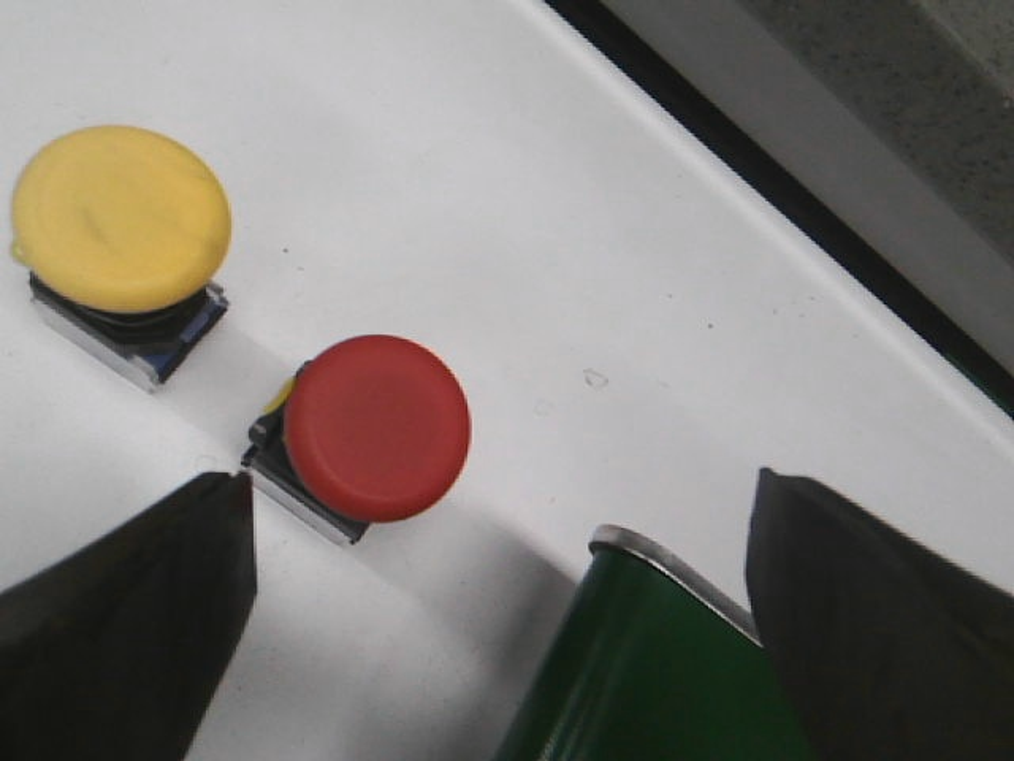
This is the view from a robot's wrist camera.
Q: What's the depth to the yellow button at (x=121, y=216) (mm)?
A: It's roughly 151 millimetres from the lens.
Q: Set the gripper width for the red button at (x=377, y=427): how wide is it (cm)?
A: That'd be about 3.9 centimetres.
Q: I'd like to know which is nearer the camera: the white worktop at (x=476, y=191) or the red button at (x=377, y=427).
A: That would be the red button.
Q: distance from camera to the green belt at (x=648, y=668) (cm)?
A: I'd say 17.4 centimetres.
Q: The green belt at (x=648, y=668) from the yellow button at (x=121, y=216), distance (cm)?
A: Around 14.5 centimetres.
